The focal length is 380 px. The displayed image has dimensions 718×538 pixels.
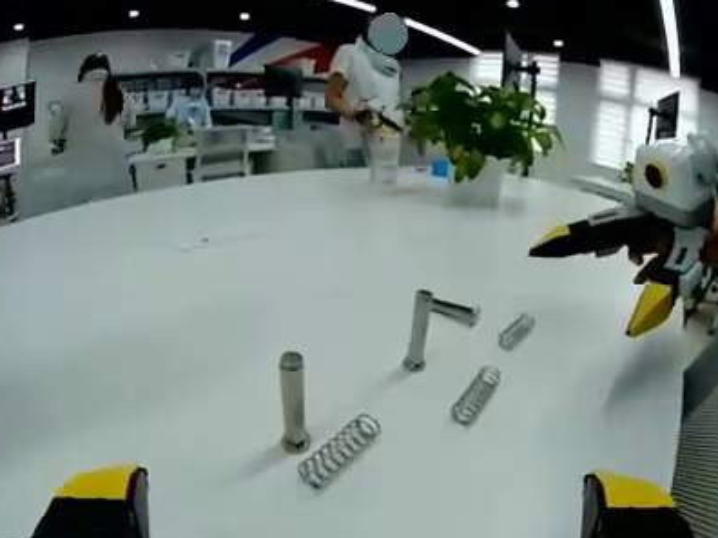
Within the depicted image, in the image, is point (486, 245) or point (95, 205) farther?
point (95, 205)

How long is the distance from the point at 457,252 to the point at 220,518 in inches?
18.41

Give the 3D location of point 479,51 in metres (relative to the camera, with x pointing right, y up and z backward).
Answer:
(1.803, 3.400, -5.042)

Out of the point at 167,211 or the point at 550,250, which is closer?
the point at 550,250

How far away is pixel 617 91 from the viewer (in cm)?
378.3

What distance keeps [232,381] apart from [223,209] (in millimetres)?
567

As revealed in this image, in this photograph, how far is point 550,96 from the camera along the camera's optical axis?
14.704ft

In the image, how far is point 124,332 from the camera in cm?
29.0

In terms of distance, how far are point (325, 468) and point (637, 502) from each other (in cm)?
14.8

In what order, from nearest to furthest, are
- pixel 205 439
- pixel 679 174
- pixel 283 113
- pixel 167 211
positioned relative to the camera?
1. pixel 205 439
2. pixel 679 174
3. pixel 167 211
4. pixel 283 113

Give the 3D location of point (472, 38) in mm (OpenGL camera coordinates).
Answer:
(1629, 3471, -4808)

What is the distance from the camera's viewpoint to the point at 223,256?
47.9cm

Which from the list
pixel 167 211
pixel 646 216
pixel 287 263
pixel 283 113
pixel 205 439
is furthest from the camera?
pixel 283 113

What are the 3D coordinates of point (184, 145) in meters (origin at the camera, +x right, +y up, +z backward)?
(-1.603, 1.149, -3.142)

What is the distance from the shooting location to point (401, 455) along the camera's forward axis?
0.191 meters

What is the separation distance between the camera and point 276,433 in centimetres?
20.1

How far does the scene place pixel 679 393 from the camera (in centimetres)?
22.8

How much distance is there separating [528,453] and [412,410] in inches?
3.05

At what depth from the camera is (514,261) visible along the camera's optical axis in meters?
0.518

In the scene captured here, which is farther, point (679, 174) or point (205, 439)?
point (679, 174)

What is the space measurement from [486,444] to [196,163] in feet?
10.081

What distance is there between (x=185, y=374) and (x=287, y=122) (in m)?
4.277

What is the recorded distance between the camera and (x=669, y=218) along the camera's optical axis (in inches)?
9.85
